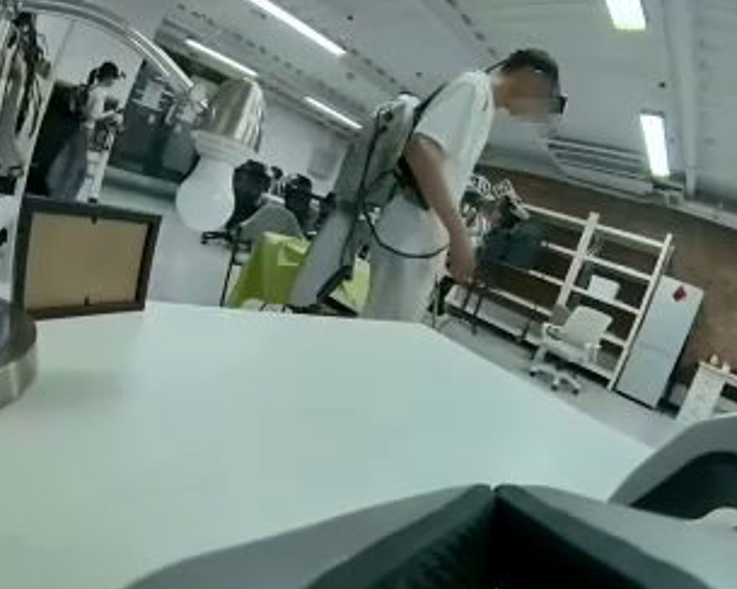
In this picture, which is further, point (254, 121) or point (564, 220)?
point (564, 220)

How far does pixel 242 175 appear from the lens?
4.63 meters

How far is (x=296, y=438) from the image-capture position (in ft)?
0.98

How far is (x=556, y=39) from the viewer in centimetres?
236.4

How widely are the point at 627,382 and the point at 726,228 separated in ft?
7.82

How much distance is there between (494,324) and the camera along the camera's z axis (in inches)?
178.21

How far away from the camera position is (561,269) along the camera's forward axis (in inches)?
164.82

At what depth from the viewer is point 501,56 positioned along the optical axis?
302.5 cm

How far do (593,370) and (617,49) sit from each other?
3.49 meters

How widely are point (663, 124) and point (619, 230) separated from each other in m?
1.99

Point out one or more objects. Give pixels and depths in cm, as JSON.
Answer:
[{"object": "person", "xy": [440, 182], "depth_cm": 100.6}]

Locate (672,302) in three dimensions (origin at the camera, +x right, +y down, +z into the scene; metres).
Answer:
(3.317, 0.091, 3.095)

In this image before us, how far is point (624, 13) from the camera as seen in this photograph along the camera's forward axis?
1.34 meters

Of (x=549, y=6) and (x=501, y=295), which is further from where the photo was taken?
(x=501, y=295)

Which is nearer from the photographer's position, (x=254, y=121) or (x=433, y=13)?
(x=254, y=121)

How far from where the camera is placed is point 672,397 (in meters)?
3.29

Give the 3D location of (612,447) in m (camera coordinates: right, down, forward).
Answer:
(0.326, 0.221, 0.404)

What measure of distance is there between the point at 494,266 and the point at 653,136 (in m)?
2.73
